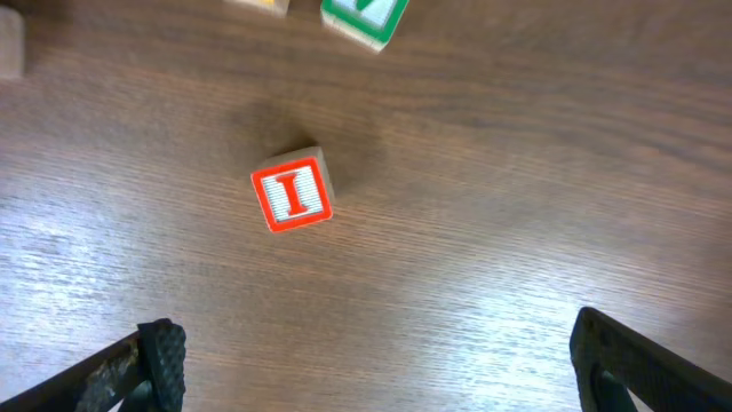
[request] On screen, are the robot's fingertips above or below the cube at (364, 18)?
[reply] Below
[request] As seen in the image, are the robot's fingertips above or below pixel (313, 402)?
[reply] Above
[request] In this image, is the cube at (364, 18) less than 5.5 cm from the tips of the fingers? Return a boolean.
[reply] False
